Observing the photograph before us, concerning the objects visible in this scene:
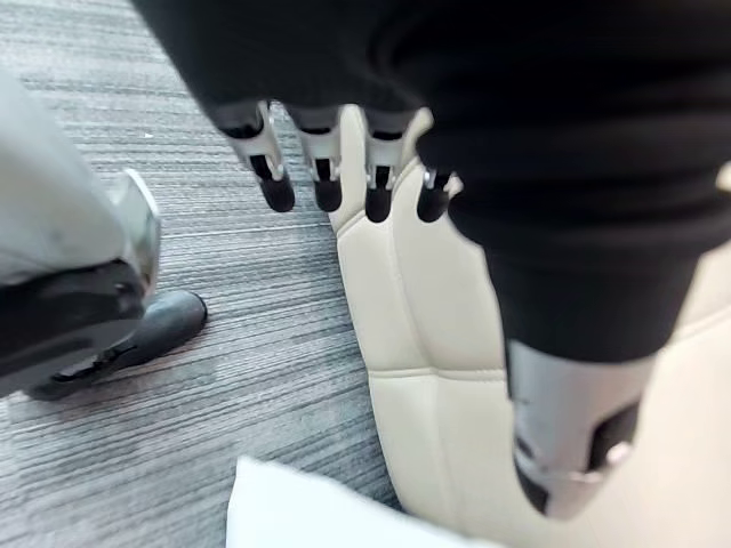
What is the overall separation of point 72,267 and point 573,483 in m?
0.203

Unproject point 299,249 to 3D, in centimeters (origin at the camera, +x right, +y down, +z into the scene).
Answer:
(-11.2, -5.2, 51.7)

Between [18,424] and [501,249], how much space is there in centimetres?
51.0

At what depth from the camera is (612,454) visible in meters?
0.071

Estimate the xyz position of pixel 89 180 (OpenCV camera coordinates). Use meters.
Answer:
(-0.117, -0.042, 0.142)

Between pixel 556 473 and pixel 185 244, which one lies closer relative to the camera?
pixel 556 473

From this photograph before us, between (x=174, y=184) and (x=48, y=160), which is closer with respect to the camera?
(x=48, y=160)

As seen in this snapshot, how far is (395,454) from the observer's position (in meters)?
0.417

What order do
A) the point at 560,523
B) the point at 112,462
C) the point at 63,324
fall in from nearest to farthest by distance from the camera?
the point at 63,324, the point at 560,523, the point at 112,462

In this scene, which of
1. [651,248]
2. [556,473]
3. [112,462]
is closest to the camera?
[651,248]

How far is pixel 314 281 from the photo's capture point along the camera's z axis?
20.42 inches

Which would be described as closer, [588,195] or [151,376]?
[588,195]

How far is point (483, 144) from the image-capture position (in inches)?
1.97

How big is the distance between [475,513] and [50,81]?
0.655m

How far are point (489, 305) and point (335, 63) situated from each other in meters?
0.208

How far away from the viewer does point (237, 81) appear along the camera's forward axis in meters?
0.069

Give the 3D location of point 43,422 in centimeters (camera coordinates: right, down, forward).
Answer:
(-34.7, 14.6, 36.2)

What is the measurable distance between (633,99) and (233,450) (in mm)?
500

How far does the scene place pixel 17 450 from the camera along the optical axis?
34.8 centimetres

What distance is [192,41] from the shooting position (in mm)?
59

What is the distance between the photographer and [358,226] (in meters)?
0.400

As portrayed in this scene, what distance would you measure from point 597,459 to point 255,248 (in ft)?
1.561

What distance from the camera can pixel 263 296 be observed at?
0.481 metres
